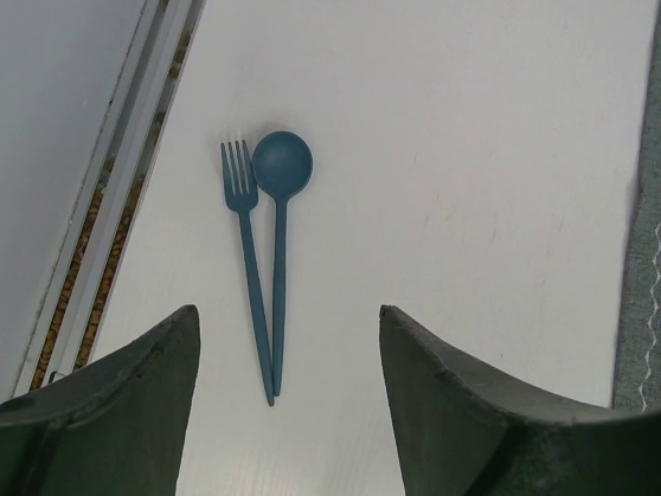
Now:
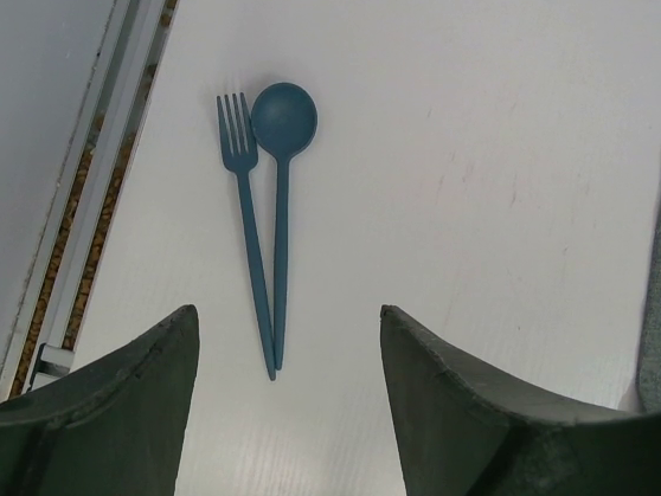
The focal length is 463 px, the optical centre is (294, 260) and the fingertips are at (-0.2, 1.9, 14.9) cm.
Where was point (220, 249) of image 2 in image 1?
[223, 281]
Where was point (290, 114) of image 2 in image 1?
[288, 159]
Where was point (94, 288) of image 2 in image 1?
[103, 319]
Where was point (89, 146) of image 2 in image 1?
[100, 186]
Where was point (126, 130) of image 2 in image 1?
[136, 172]
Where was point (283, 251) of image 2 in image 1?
[281, 282]
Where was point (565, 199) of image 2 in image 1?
[541, 236]
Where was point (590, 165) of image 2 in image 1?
[562, 204]
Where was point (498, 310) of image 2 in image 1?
[482, 339]
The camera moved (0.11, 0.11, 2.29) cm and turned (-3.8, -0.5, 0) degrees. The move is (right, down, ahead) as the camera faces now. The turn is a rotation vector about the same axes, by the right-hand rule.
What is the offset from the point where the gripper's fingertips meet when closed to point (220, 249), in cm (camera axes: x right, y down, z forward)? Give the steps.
Match in image 1: (223, 281)
Lens distortion: small
Without the rotation = (223, 281) rotated by (3.8, 0.5, 0) degrees = (227, 250)
Parallax in x = 227 - 220 = 7 px, too small to triangulate
Estimated depth ≈ 29.5 cm
Right of the camera = (x - centre x) * depth / focal length = (220 - 294) * 29.5 / 463 = -4.7 cm
Down from the camera = (y - centre y) * depth / focal length = (249 - 260) * 29.5 / 463 = -0.7 cm
Offset = (right, down, depth) - fingertips = (-4.7, -0.7, 29.5) - (-0.2, 1.9, 14.9) = (-4.5, -2.6, 14.6) cm
Would the fingertips close on that exact spot? no
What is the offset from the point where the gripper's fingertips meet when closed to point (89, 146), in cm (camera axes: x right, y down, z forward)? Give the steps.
Match in image 1: (100, 186)
Lens distortion: small, but the point shifts too little to triangulate reliably
Estimated depth ≈ 34.5 cm
Right of the camera ≈ -15.5 cm
Down from the camera ≈ -8.6 cm
Offset = (right, down, depth) - fingertips = (-15.5, -8.6, 34.5) - (-0.2, 1.9, 14.9) = (-15.3, -10.5, 19.6) cm
Would the fingertips close on that exact spot? no
